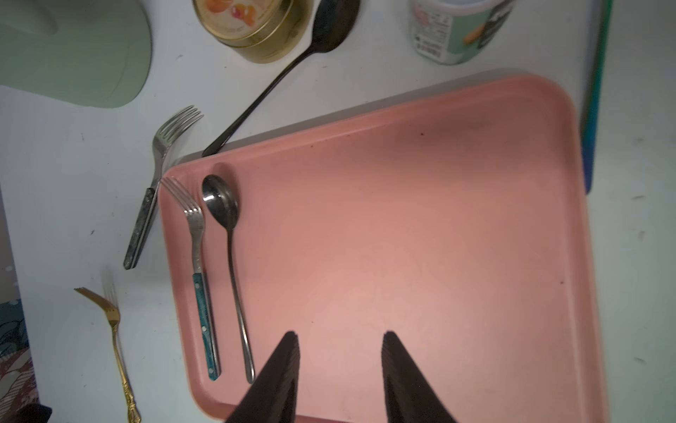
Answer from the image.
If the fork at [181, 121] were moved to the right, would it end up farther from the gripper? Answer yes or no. No
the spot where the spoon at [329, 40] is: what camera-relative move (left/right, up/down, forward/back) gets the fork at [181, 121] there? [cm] 16.7cm right; 4.3cm up; 6.1cm back
